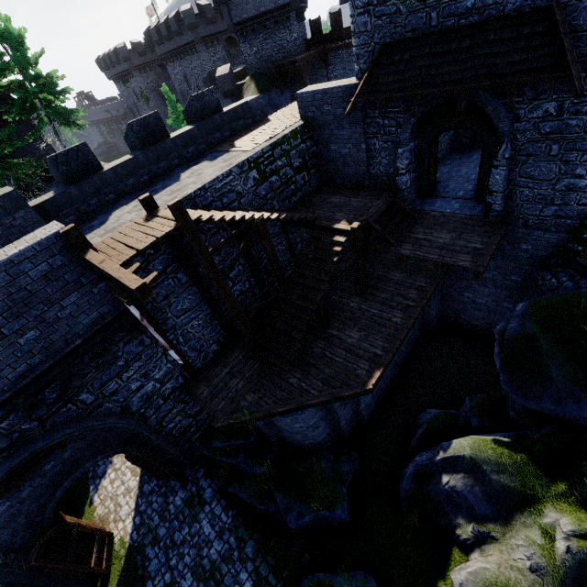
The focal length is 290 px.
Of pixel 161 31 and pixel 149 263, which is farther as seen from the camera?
pixel 161 31

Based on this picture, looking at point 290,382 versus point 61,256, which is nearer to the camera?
point 61,256

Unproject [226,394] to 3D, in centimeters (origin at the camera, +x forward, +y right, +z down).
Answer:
(1073, -247, 371)

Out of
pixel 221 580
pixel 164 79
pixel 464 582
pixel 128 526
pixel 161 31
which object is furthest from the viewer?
pixel 164 79

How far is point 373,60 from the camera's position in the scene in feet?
31.0

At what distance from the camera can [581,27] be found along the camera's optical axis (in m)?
6.70

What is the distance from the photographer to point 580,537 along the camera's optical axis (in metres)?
6.59

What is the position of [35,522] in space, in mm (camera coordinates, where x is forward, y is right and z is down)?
(9758, -8584, 7608)

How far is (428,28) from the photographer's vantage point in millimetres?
8344

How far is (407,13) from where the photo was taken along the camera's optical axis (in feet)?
27.6

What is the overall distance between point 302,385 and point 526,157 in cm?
1003

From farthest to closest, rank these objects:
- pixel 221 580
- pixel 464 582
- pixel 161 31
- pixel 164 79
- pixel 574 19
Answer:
1. pixel 164 79
2. pixel 161 31
3. pixel 221 580
4. pixel 464 582
5. pixel 574 19

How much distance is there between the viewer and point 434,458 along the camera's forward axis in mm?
9352

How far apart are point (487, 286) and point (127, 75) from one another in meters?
65.5

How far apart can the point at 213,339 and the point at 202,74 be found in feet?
143

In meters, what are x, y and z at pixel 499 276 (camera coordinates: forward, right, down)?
(11.74, 8.24, -0.68)

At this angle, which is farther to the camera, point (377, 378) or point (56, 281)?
point (377, 378)

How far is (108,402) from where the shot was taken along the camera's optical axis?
9.47 meters

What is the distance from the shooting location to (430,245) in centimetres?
1026

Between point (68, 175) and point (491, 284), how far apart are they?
54.0 feet

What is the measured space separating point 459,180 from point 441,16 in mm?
6396

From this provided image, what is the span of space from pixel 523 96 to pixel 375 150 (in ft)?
15.6

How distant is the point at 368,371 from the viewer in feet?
32.7
